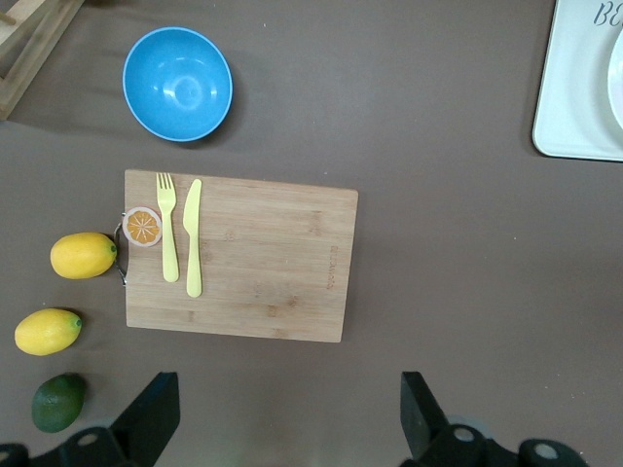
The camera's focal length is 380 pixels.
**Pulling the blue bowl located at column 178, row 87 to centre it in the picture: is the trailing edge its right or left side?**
left

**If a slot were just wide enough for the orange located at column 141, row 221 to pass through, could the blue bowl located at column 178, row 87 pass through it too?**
no

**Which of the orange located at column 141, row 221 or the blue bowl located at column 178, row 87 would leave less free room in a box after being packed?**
the blue bowl

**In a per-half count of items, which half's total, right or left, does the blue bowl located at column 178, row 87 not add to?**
right

